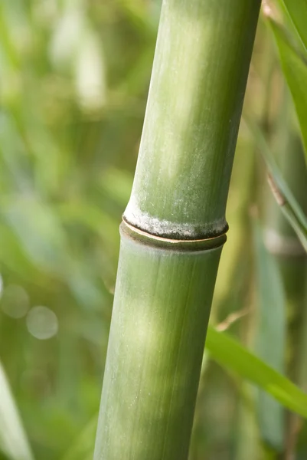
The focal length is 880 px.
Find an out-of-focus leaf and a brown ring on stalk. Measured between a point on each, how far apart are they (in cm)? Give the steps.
Out-of-focus leaf: pixel (269, 340), depth ~ 48.2 cm
Brown ring on stalk: pixel (171, 241), depth ~ 31.4 cm
Difference in the image plane ~ 8.0 cm
Depth difference = 48.2 - 31.4 = 16.8 cm
Straight-line distance = sqrt(difference in the image plane**2 + depth difference**2) = sqrt(8.0**2 + 16.8**2) = 18.6 cm
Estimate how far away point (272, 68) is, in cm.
58.9
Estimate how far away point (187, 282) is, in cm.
32.1
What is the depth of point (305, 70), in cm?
33.5
